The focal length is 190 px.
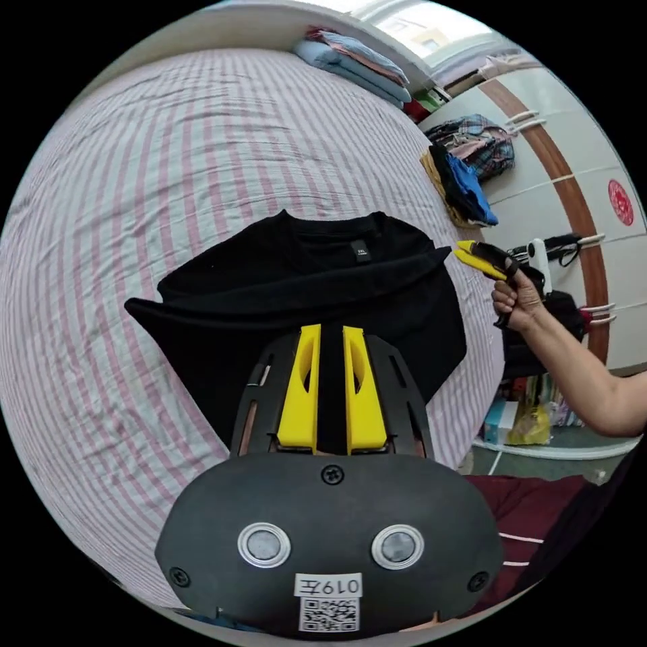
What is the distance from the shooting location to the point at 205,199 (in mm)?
182

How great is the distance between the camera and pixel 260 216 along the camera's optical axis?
0.706 ft

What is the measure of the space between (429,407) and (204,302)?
41.8cm

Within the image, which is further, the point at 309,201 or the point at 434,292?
the point at 434,292

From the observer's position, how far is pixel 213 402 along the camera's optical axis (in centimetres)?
16.8

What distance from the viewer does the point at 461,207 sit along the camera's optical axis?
441mm

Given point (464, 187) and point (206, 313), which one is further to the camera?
point (464, 187)

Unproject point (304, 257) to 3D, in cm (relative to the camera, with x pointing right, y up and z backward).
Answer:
(-2.8, 8.8, -22.9)

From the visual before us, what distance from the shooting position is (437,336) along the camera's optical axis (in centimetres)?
35.5

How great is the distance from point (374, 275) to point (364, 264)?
27mm

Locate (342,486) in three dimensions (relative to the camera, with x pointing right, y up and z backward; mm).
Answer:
(5, -47, -44)

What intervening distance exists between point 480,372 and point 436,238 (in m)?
0.443

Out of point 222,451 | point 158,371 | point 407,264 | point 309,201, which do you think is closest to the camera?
point 158,371

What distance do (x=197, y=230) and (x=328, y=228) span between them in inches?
6.97

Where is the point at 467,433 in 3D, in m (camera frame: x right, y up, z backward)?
(0.427, -0.318, -0.423)

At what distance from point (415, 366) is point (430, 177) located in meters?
0.662

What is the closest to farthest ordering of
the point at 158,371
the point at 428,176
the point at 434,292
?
the point at 158,371 → the point at 434,292 → the point at 428,176

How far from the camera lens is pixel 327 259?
249mm

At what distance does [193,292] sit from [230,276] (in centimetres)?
4.4

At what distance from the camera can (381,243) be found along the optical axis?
0.300 metres

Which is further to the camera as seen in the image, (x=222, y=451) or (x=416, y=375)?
(x=416, y=375)

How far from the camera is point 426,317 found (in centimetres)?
34.2

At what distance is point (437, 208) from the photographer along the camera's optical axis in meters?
0.468
